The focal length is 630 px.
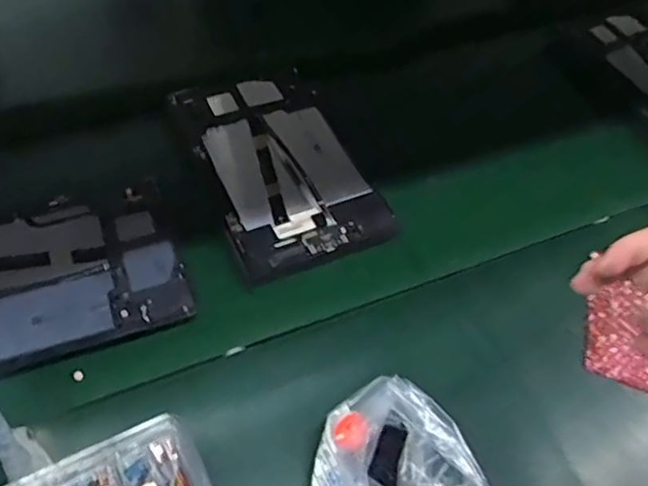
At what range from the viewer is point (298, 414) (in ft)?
1.741

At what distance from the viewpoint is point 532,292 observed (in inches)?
22.51

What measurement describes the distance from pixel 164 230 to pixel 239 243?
0.070 meters

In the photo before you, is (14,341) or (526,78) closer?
(14,341)

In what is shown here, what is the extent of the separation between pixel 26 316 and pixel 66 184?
0.421ft

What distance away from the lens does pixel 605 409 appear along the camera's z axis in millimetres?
538

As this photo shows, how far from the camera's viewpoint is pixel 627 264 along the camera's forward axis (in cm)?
33.9

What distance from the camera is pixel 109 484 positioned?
416 millimetres

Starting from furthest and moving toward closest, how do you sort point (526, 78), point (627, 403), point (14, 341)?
point (526, 78) → point (627, 403) → point (14, 341)

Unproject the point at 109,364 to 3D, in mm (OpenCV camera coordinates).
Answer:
(-173, 96, 505)

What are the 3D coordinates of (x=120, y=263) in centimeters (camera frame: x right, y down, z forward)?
(-17.5, 1.7, 53.0)

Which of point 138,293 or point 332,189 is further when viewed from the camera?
point 332,189

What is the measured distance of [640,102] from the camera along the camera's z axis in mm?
740

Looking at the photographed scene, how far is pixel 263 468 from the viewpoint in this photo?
1.701 ft

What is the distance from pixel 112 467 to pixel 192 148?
0.306 meters

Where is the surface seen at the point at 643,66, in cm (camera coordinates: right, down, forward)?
(37.8, -21.1, 75.2)

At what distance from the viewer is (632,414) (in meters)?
0.534

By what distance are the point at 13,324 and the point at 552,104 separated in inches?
28.65

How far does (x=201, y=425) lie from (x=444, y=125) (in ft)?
2.317

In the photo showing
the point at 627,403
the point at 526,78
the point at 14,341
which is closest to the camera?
the point at 14,341

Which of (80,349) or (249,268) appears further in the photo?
(249,268)

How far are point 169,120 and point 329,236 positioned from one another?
0.211 meters

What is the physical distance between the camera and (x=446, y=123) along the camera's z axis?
1051 millimetres
